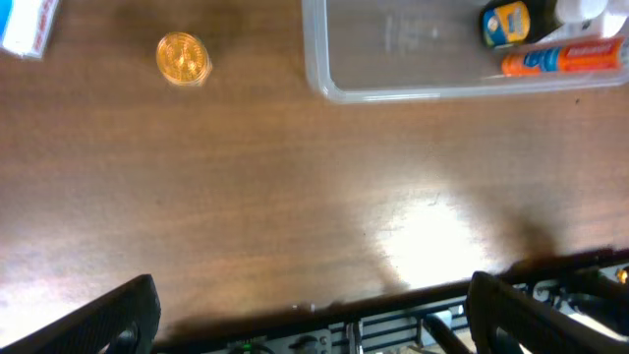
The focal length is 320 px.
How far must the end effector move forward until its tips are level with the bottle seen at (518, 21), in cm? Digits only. 28.2
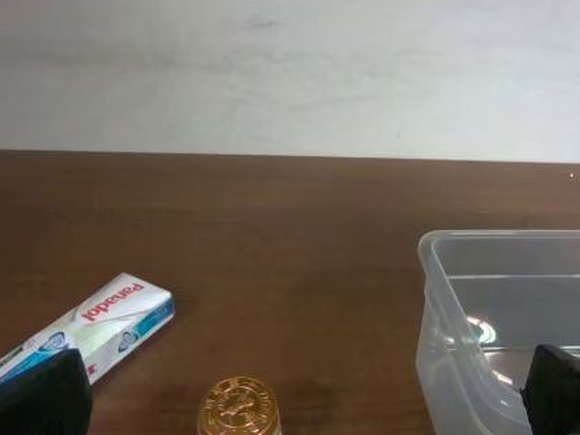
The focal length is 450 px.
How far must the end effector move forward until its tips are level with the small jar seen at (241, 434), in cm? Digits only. 7.5
